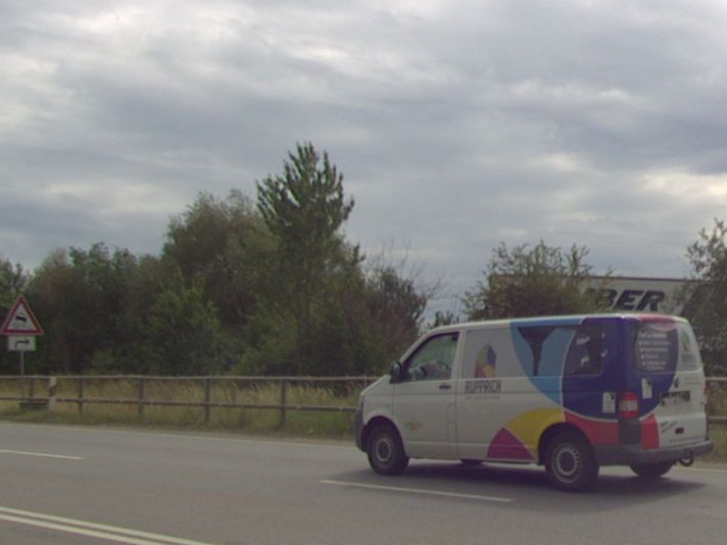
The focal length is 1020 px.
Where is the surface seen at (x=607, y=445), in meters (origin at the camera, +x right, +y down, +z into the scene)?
(2.58, 1.78, 10.49)

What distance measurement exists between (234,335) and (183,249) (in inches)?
267

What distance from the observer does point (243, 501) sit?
1130 cm

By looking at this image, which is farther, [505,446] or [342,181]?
[342,181]

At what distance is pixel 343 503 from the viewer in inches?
426

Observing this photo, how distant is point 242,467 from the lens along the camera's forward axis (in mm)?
15129

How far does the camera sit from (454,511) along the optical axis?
9.92 meters

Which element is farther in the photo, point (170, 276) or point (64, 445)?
point (170, 276)

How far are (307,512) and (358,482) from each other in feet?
8.70

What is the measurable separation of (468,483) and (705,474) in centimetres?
321

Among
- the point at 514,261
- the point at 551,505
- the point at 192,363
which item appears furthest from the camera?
the point at 192,363

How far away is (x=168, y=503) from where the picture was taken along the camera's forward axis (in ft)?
37.2

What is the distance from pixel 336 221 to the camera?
37788mm

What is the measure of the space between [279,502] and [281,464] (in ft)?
14.8

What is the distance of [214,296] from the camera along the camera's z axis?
5340 cm

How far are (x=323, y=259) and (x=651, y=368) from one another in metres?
26.8

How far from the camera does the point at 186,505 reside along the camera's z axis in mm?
11047

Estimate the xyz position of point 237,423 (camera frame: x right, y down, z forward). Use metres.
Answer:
(-2.64, 3.16, 22.36)

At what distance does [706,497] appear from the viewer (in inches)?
400

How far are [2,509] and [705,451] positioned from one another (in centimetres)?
740

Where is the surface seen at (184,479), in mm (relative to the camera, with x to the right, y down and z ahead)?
(-2297, 2649, 13722)

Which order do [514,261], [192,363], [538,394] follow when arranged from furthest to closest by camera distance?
[192,363]
[514,261]
[538,394]

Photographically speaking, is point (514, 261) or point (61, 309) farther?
point (61, 309)
